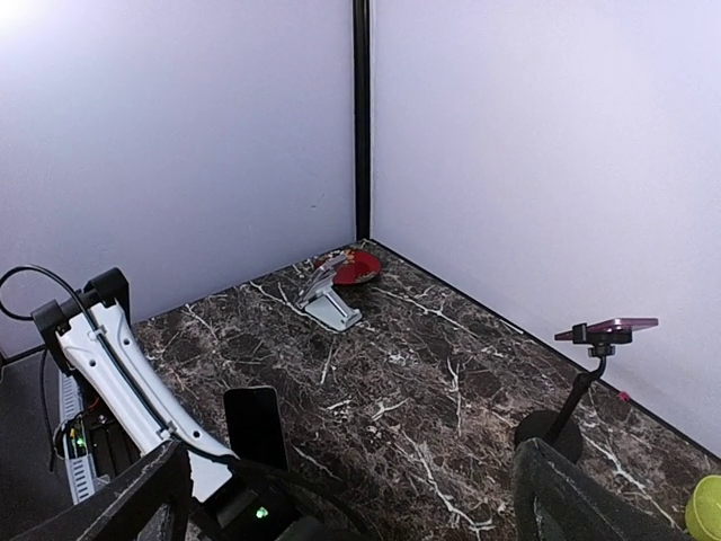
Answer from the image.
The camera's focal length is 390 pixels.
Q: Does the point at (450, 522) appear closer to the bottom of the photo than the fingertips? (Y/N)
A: Y
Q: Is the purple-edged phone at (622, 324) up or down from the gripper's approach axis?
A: down
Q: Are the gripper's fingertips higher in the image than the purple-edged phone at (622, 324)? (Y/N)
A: N
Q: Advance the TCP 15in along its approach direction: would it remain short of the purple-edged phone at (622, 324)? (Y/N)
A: N
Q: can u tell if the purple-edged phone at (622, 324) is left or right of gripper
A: right
